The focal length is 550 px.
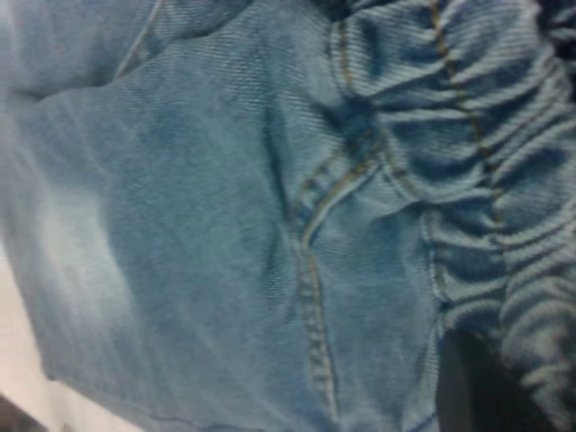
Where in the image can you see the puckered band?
[485,179]

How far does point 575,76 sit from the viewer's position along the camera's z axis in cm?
11.5

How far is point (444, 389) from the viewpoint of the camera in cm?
12.3

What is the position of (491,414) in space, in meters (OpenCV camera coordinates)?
(0.034, 0.032, 0.091)

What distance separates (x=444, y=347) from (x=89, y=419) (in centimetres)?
39.5

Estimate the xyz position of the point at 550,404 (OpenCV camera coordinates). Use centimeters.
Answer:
(4.7, 3.2, 9.7)

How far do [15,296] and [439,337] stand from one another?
46.5 centimetres

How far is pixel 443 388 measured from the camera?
0.405ft

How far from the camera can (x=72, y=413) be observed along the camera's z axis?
1.572 feet

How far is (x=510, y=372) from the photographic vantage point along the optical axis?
0.108 m

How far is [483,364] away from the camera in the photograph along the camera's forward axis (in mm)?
108

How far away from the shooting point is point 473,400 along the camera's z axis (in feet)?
0.317

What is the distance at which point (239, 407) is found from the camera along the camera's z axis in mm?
254
